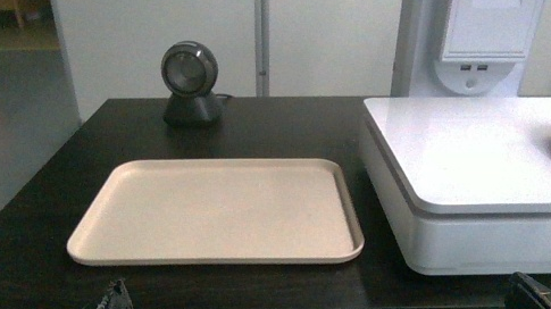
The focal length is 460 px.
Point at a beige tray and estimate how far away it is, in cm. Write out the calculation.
Position in the image: (178, 211)
Edges: (86, 213), (353, 210)
Size in pixels = sqrt((353 - 86)^2 + (213 - 210)^2) = 267 px
Physical size ≈ 29.7 cm
Distance from the camera = focal length * physical size / size in pixels = 460 * 29.7 / 267 = 51.2 cm
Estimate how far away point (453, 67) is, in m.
0.65
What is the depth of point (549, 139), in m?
0.49
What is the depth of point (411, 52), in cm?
66.8
